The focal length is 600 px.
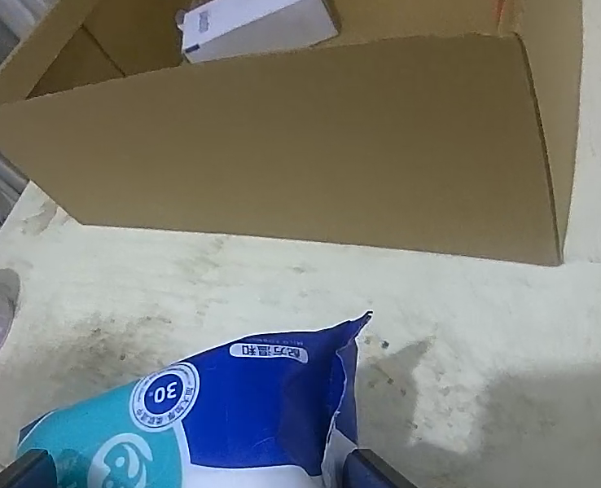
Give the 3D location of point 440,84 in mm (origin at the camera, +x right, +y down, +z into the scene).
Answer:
(42, -47, 172)

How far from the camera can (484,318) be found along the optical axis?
224 millimetres

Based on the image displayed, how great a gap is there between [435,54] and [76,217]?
10.56 inches

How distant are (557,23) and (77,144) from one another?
0.733 ft

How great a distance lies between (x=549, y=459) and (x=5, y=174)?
1172mm

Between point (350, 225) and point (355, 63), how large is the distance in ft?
0.304

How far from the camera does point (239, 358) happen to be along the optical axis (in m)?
0.128

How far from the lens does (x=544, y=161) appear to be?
0.183 m

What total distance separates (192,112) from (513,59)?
0.123 meters

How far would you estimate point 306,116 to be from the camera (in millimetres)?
207

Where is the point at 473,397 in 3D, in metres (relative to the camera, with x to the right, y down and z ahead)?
(0.063, 0.053, 0.207)

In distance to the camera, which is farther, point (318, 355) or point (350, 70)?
point (350, 70)

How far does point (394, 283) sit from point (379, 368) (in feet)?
0.125

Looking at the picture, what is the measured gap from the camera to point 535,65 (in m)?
0.162

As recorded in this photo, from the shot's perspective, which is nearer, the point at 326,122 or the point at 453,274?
the point at 326,122

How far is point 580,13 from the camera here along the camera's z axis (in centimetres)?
29.3

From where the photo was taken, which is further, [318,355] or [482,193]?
[482,193]

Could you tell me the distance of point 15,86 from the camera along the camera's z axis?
326mm

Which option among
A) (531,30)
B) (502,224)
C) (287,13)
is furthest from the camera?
(287,13)

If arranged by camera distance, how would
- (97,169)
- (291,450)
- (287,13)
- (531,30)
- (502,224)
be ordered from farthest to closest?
1. (287,13)
2. (97,169)
3. (502,224)
4. (531,30)
5. (291,450)

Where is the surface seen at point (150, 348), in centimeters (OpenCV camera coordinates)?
(-7.2, 5.0, 28.4)

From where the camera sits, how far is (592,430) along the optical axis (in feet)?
0.596

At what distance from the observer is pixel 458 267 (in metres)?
0.242
